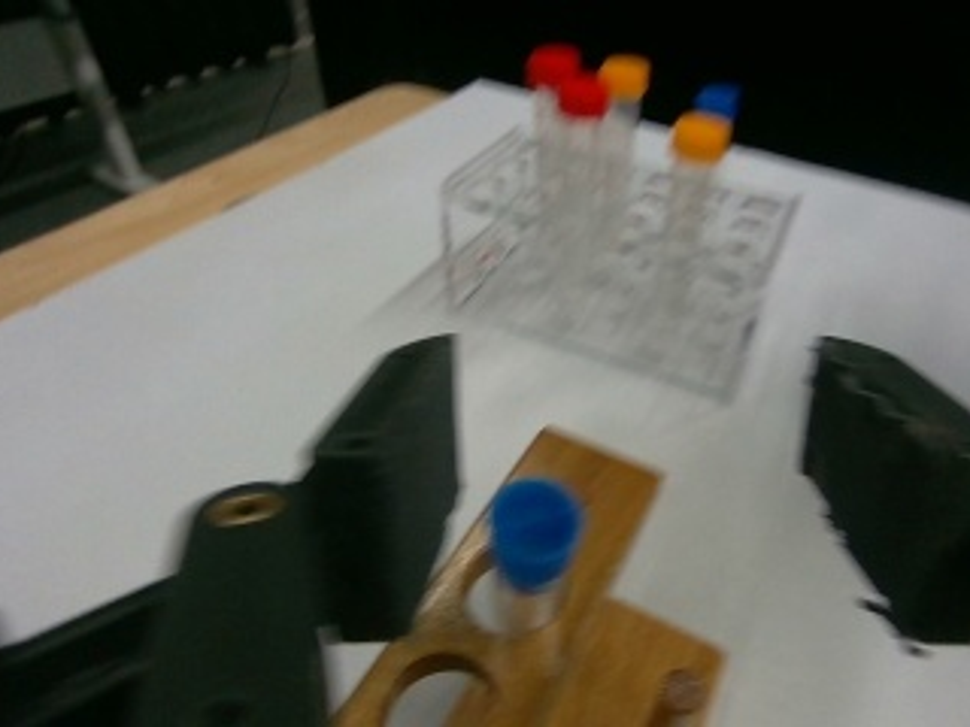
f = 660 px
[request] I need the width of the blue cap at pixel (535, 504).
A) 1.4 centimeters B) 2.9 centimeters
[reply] A)
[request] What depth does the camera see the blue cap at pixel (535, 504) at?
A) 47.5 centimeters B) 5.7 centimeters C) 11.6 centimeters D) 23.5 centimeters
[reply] C)
